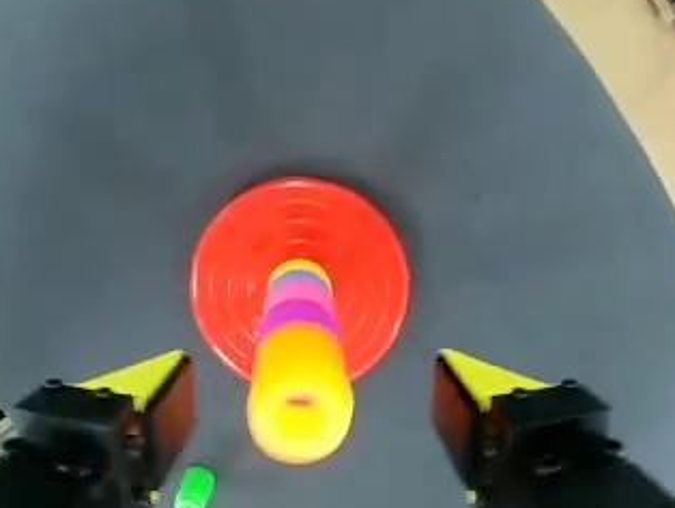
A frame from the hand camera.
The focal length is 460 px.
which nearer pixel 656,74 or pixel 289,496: Pixel 289,496
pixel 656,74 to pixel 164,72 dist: 1.421 meters
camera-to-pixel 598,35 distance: 1.060 meters
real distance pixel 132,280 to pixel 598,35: 1.343 meters
